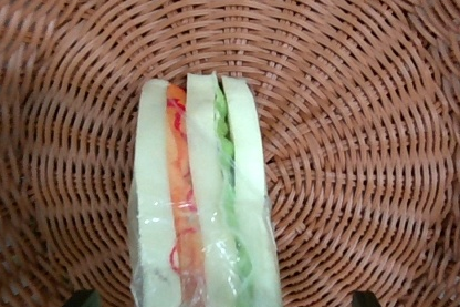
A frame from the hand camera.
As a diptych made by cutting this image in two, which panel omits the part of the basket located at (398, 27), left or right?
left

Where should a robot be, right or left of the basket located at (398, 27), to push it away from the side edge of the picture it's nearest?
right

